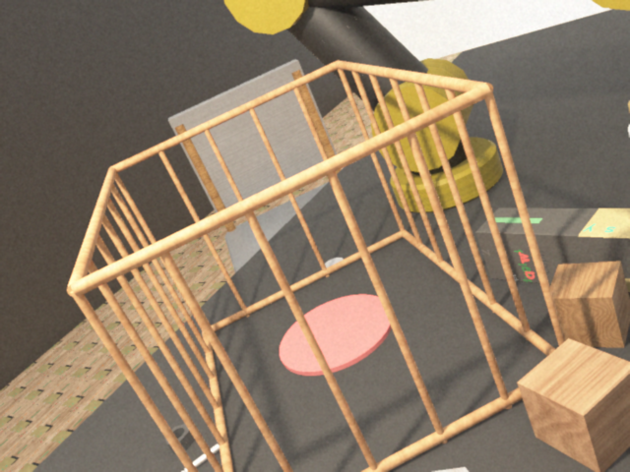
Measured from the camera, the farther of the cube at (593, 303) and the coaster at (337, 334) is the coaster.
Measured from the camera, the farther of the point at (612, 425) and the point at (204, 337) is the point at (204, 337).
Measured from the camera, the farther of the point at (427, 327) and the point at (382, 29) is the point at (382, 29).
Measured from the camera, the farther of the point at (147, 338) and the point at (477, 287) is the point at (147, 338).
